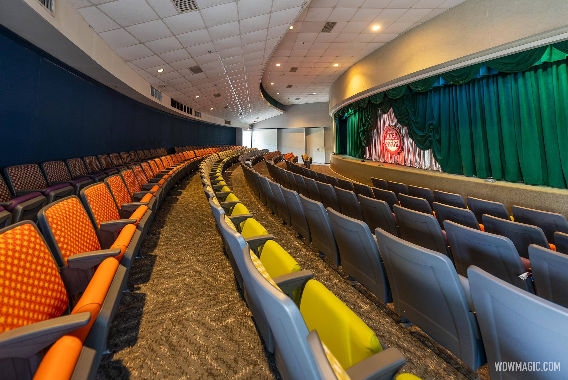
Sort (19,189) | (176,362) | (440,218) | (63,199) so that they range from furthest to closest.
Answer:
1. (19,189)
2. (440,218)
3. (63,199)
4. (176,362)

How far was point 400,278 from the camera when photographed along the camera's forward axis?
4.63ft

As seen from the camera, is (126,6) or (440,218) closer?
(440,218)

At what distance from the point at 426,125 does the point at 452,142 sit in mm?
880

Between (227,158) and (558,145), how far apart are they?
9.30 meters

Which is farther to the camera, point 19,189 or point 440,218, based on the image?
point 19,189

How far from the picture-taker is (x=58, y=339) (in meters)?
0.83

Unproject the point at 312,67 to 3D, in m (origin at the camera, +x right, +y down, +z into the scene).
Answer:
(1.02, -4.35, 8.73)

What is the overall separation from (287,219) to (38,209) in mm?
2780

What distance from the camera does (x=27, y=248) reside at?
110cm

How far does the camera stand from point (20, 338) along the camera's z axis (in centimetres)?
76

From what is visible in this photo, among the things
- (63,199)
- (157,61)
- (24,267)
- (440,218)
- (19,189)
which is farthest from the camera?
(157,61)

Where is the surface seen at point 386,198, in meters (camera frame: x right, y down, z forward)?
(1.36, 0.11, 3.24)

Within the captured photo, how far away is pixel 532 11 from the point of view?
3273 millimetres

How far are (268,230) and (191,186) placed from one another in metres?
3.72

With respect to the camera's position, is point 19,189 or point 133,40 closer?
point 19,189

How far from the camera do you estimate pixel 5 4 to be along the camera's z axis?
8.87 ft

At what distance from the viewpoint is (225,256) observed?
2.49 m

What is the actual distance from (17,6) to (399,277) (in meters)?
4.66

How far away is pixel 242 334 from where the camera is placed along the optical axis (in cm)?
149

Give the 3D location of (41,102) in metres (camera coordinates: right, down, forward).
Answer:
(-4.14, -1.49, 4.17)

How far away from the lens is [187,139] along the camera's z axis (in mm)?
13031

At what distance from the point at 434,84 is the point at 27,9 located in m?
6.97
